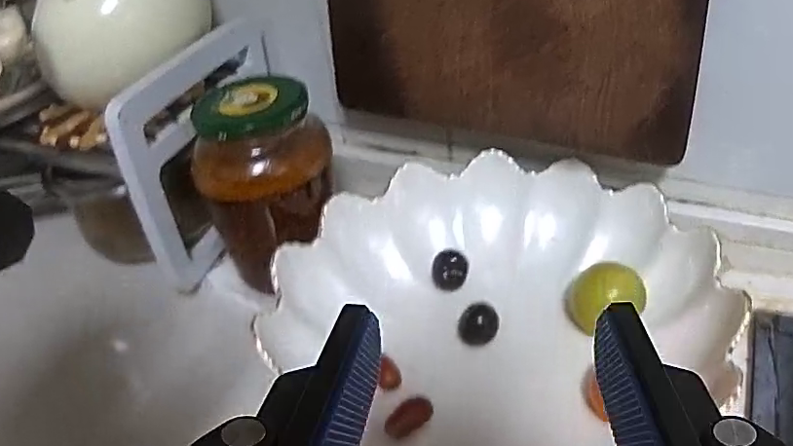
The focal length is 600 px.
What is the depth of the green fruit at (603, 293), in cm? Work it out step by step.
Actual size ≈ 5.0 cm
Edges: (568, 309), (640, 278)
Size in pixels = √((640 - 568)² + (309 - 278)²) = 78 px
Distance from the camera = focal length · actual size / size in pixels = 600 · 5.0 / 78 = 38.5 cm
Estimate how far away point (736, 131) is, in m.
0.40
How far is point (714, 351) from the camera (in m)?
0.31
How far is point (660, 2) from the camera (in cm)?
34.3
